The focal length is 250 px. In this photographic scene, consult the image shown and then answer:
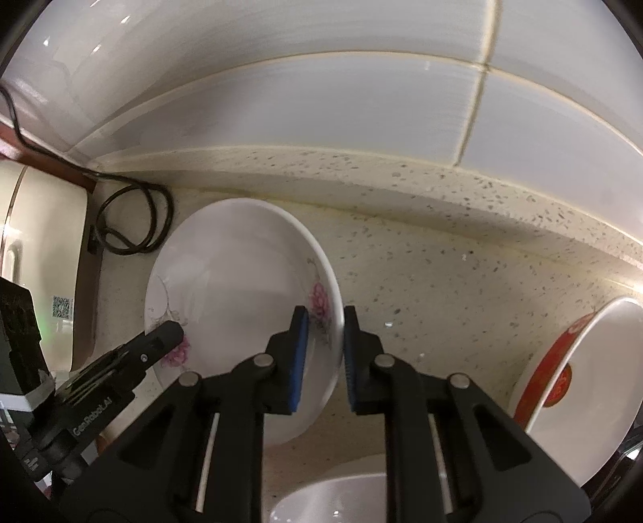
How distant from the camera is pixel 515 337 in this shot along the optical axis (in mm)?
99

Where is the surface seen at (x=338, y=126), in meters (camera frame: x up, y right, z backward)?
(0.064, 0.008, -0.104)

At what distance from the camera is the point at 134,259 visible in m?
0.188

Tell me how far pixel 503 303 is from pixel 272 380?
0.393ft

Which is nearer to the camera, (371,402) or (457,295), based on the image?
(371,402)

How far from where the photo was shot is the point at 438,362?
0.109 m

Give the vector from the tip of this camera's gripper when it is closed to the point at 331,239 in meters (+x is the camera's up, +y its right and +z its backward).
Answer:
(0.049, 0.004, -0.011)

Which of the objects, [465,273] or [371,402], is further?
[465,273]

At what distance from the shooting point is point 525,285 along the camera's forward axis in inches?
4.09

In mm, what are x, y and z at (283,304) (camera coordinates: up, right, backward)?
(-23, -20, -131)

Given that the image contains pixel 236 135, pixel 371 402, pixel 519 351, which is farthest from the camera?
pixel 236 135

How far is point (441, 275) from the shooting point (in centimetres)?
11.9

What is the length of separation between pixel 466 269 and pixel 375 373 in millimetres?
82

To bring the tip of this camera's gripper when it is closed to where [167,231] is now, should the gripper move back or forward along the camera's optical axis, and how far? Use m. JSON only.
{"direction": "forward", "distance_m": 0.048}

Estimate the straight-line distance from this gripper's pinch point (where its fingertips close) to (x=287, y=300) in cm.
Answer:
2.5

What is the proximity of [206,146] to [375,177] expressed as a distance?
115 mm

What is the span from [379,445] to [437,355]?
0.059 metres

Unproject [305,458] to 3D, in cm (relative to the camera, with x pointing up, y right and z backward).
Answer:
(-11.7, -1.0, -11.3)

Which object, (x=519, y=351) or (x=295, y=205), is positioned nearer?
(x=519, y=351)

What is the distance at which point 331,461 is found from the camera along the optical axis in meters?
0.109

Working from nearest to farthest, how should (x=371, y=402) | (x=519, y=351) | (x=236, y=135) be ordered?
(x=371, y=402) → (x=519, y=351) → (x=236, y=135)

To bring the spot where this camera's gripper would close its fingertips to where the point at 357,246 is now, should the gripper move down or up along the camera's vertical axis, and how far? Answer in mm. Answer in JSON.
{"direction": "up", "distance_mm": 44}

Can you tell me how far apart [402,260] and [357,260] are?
0.024 m

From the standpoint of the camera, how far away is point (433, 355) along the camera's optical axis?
11.1 cm

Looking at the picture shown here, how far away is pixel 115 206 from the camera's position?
0.225 meters

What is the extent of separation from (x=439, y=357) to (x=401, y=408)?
0.069 meters

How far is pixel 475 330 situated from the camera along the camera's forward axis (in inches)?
4.24
